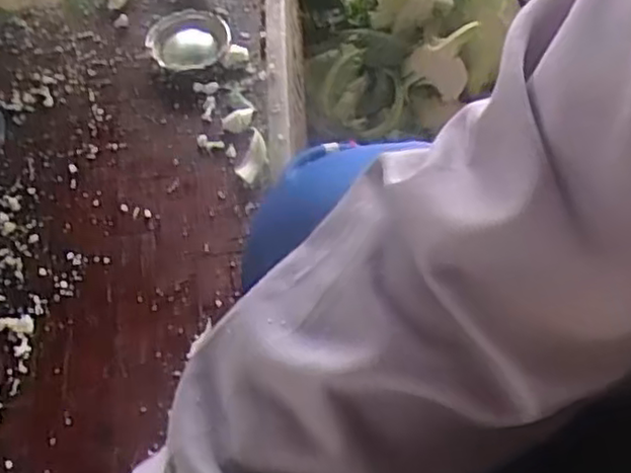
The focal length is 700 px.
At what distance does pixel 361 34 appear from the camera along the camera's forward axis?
82.0 cm

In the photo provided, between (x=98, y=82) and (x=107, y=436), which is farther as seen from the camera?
(x=98, y=82)

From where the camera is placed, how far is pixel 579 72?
240mm

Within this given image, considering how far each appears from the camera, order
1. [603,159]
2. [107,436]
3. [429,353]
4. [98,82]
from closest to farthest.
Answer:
[603,159] → [429,353] → [107,436] → [98,82]

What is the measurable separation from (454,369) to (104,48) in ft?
1.51

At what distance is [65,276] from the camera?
49.6 cm

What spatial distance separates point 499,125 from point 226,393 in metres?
0.16

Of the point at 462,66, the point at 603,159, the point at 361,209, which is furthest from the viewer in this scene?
the point at 462,66

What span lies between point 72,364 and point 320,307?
23.4 centimetres

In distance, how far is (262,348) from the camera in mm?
304

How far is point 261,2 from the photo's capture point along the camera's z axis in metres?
0.64

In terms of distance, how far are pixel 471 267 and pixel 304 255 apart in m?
0.10

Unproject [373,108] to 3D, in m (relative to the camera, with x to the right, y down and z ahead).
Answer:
(0.067, -0.149, 0.824)

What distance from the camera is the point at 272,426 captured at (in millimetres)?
299

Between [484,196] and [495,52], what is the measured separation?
0.57 meters

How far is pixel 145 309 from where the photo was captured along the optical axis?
48.3 cm

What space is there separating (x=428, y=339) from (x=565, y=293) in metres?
0.06

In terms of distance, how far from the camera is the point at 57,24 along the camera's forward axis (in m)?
0.62

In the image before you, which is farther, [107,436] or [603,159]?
[107,436]

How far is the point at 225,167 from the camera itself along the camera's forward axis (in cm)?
53.6

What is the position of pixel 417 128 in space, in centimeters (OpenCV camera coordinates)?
(12.2, -12.9, 84.0)

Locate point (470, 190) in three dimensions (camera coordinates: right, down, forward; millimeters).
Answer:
(59, -17, 268)

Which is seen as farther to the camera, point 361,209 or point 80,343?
point 80,343
